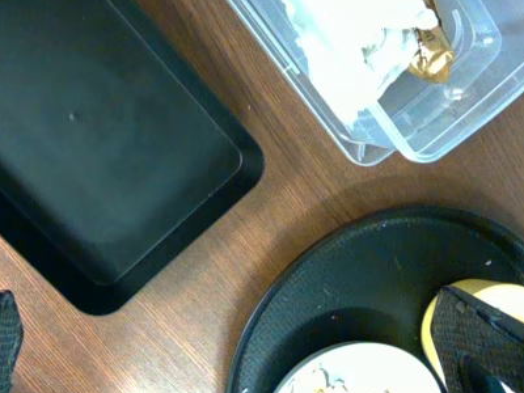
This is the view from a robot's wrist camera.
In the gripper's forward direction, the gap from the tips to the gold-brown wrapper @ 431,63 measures 297 millimeters.
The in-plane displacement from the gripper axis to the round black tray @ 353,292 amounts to 115 millimeters to the right and 213 millimeters down.
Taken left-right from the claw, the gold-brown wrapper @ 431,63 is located 174 millimeters to the right.
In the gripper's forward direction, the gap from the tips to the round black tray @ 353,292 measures 233 millimeters.
